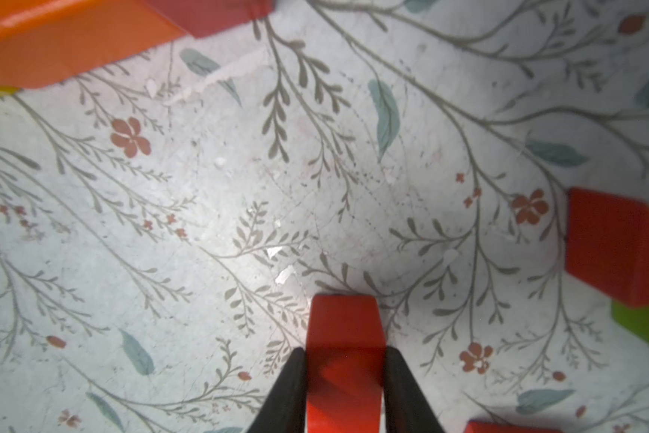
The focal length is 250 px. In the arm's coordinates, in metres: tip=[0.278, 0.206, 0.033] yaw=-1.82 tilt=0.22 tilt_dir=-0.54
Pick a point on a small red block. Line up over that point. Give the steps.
Small red block: at (345, 330)
Where the gripper would land: (349, 363)
Gap right in the picture ≈ -0.002 m
Gap up in the picture ≈ 0.014 m
Picture right, in the arm's axes = (cos(yaw), sin(yaw)) = (cos(-1.82), sin(-1.82)) = (-0.247, -0.969)
Picture up, in the arm's axes = (-sin(yaw), cos(yaw)) = (0.969, -0.247)
Move = gap right * picture right + gap up * picture up = -0.002 * (-0.247, -0.969) + 0.014 * (0.969, -0.247) = (0.014, -0.002) m
Target = tip + move = (0.278, 0.206) + (0.014, -0.002) = (0.292, 0.204) m
Distance to move = sqrt(0.014^2 + (-0.002)^2) = 0.014 m
Lined up before moving (within 0.02 m)? 0.014 < 0.02, so yes
